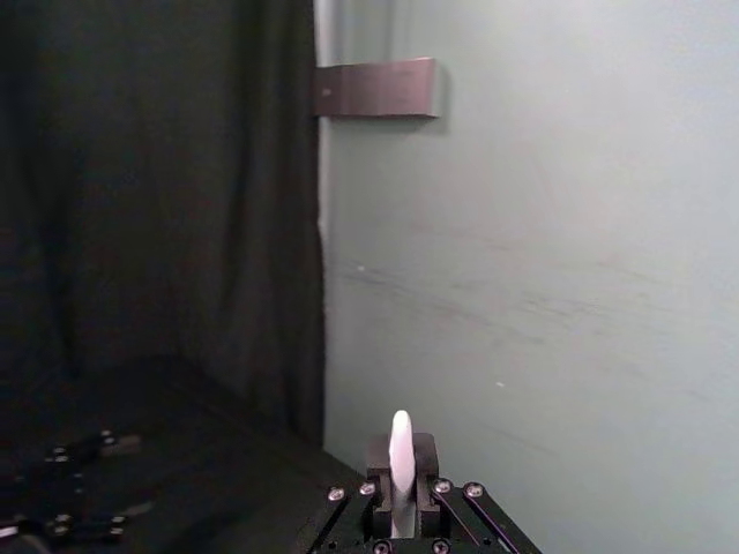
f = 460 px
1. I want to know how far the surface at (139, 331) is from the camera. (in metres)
0.881m
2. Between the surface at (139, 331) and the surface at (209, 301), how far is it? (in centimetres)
14.3cm
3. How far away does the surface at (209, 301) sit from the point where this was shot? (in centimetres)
93.6cm
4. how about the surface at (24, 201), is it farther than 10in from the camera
yes
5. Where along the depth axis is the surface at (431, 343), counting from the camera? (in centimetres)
86.7cm
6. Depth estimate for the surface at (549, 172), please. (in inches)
26.4in
